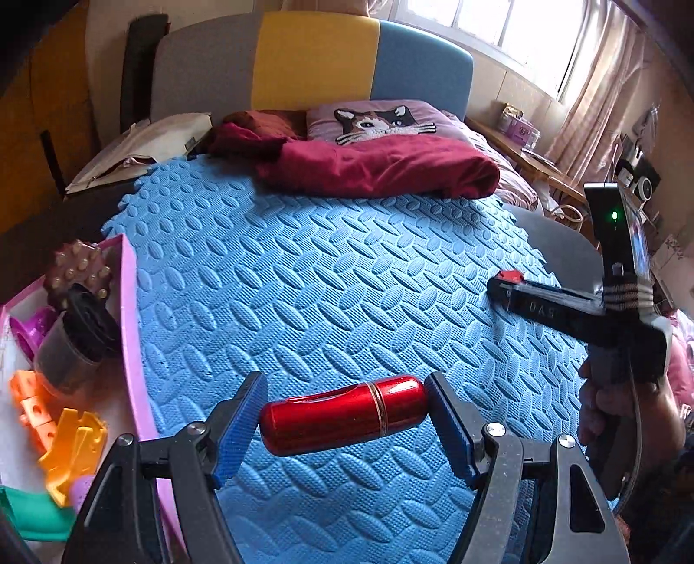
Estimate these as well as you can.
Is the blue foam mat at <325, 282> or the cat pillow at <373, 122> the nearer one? The blue foam mat
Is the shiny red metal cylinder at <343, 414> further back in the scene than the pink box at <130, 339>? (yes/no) No
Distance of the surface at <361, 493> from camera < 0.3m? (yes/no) Yes
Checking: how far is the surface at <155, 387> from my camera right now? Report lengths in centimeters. ~13.2cm
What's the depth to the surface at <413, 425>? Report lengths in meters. ~0.104m
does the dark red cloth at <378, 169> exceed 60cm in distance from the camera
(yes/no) No
